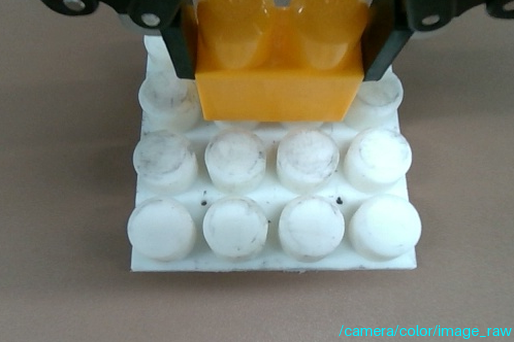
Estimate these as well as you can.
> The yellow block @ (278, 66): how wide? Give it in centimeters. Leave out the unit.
5.8
